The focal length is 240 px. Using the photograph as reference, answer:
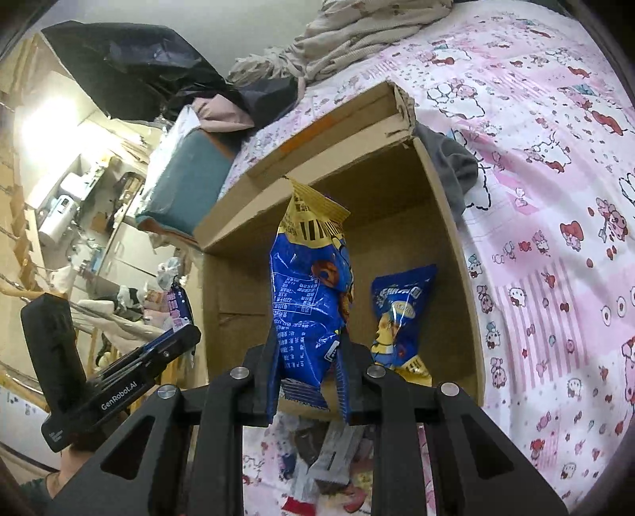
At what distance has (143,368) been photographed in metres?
0.128

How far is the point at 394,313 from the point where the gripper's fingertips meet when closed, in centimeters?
8.7

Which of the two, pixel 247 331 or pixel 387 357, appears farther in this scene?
pixel 247 331

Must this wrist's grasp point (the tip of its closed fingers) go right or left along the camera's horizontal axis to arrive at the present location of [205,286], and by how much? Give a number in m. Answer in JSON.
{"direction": "left", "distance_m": 0.130}

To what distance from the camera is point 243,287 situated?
0.336m

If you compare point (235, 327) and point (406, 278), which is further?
point (235, 327)

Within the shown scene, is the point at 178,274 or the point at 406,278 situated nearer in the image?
the point at 406,278

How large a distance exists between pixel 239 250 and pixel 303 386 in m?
0.236

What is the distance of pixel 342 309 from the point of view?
116 millimetres

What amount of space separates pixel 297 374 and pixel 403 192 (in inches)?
7.26

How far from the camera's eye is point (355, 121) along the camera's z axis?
0.294 metres

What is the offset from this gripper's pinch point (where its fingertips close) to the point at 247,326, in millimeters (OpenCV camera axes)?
(-84, 50, 195)

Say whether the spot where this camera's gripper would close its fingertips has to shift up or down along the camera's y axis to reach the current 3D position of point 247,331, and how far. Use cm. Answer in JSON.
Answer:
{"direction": "down", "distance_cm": 5.5}

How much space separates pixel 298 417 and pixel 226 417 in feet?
0.727

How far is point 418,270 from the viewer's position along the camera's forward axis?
7.69 inches

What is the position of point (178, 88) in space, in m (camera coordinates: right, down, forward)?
(-0.559, -0.764, 0.746)

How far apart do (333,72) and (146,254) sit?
248.8cm

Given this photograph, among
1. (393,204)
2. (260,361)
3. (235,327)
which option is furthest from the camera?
(235,327)

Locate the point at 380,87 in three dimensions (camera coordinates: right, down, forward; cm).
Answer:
(9.4, -23.1, 24.8)

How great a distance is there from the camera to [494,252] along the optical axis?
7.42 inches

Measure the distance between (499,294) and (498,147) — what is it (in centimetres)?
16.8

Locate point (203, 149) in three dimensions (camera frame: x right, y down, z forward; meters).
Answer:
(-0.359, -0.399, 0.726)

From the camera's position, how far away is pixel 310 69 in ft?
2.272

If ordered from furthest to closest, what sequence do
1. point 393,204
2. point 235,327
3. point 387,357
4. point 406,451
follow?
1. point 235,327
2. point 393,204
3. point 387,357
4. point 406,451

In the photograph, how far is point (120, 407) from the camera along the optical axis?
0.324 feet

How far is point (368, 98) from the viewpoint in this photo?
0.265 m

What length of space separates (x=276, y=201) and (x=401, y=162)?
11.5 cm
